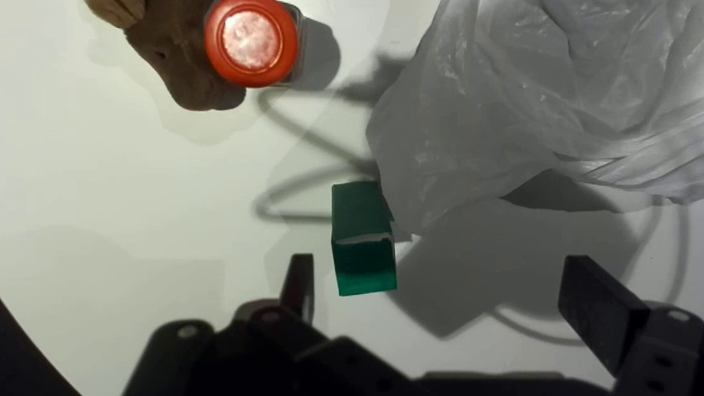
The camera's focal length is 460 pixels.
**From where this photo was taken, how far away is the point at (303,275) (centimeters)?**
13.9 centimeters

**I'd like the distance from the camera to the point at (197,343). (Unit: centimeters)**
10.3 centimeters

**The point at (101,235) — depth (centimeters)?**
36.1 centimeters

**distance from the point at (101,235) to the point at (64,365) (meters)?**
0.132 meters

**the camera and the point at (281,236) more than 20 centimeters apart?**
yes

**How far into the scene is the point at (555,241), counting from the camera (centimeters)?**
38.1 centimeters

